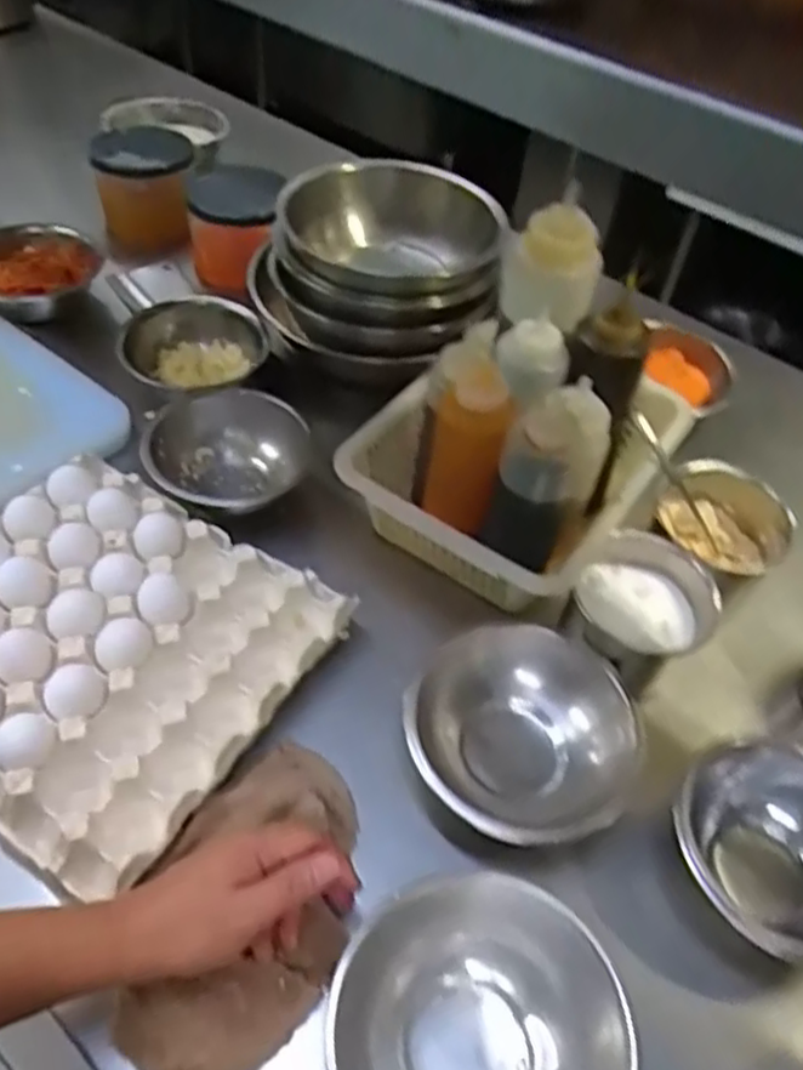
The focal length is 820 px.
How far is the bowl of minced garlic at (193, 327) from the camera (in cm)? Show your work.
Edge pixels: (116, 350), (266, 332)
True size ~ 16.4 cm
Size in the image = sqrt((266 - 116)**2 + (350 - 332)**2) = 151 px
Depth = focal length * true size / size in the image = 820 * 16.4 / 151 = 89.1 cm
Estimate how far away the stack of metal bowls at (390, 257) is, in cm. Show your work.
Edge pixels: (272, 257), (501, 257)
True size ~ 25.1 cm
Size in the image = 501 - 272 = 229 px
Depth = focal length * true size / size in the image = 820 * 25.1 / 229 = 89.9 cm
